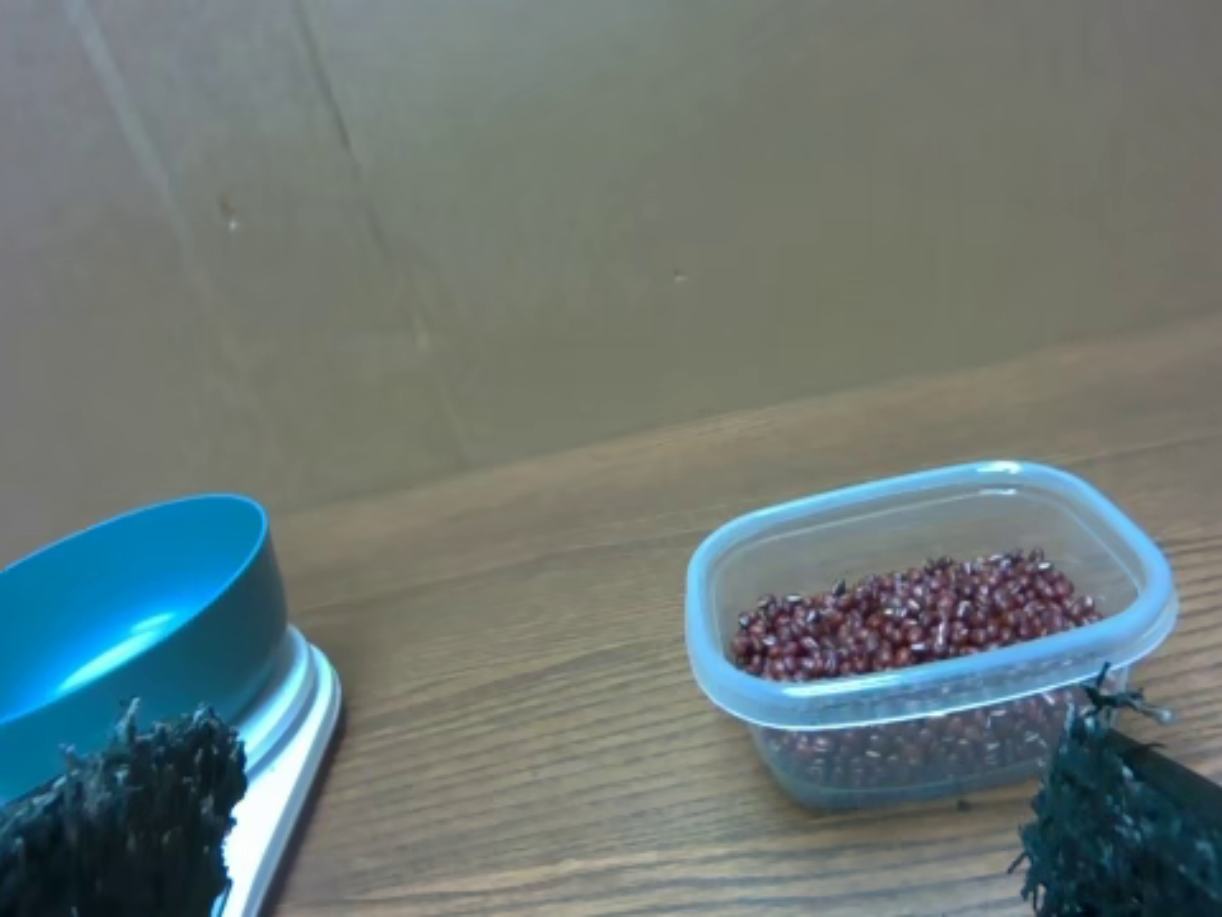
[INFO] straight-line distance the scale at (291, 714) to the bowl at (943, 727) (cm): 27.6
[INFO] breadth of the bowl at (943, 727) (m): 0.151
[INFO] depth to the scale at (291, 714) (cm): 36.7
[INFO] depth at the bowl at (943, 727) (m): 0.261
